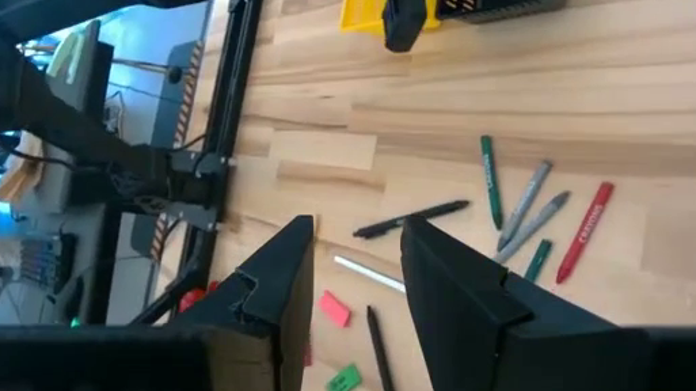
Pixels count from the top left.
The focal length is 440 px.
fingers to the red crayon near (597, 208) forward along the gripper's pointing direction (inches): 8.1
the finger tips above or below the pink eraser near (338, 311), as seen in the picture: above
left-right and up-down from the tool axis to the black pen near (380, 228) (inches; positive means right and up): [2.2, -7.4]
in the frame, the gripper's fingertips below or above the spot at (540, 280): above
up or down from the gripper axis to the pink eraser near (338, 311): down
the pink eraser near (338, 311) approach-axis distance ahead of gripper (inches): 12.5
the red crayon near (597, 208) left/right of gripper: right
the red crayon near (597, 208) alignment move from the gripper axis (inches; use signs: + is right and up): [8.0, -3.9]
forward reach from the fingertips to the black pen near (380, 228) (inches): 13.0
